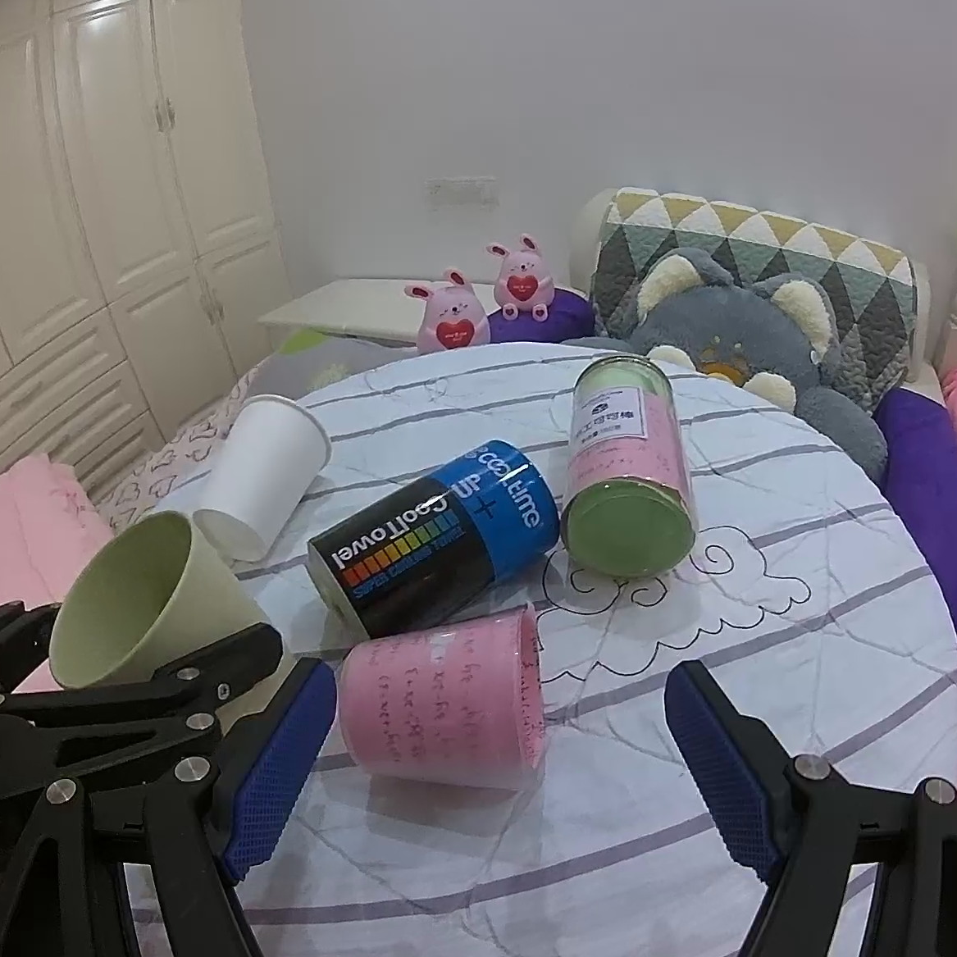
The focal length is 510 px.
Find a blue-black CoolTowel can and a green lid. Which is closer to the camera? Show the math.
Blue-black CoolTowel can: at (416, 555), depth ≈ 20.6 cm
Green lid: at (626, 530), depth ≈ 22.8 cm
Depths: 20.6 < 22.8
Closer to the camera: blue-black CoolTowel can
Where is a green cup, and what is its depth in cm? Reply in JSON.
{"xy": [148, 589], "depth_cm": 16.1}
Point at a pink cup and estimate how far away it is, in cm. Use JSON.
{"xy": [444, 704], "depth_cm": 15.7}
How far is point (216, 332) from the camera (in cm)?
160.0
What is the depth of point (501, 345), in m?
0.46
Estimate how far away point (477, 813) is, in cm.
17.4
